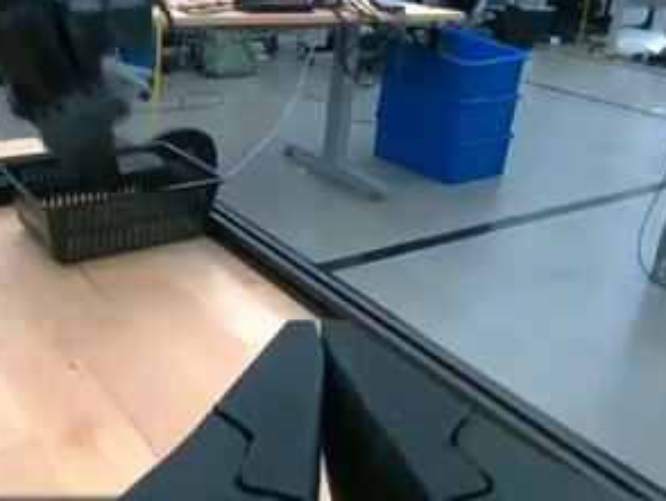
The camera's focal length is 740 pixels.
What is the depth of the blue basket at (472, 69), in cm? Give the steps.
True size ~ 56.7 cm
Edge pixels: (394, 47), (519, 79)
Size in pixels = sqrt((519 - 394)**2 + (79 - 47)**2) = 129 px
Distance from the camera = focal length * true size / size in pixels = 740 * 56.7 / 129 = 325.3 cm
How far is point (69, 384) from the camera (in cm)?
42.1
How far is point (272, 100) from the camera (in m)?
4.152
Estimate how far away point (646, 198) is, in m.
3.296
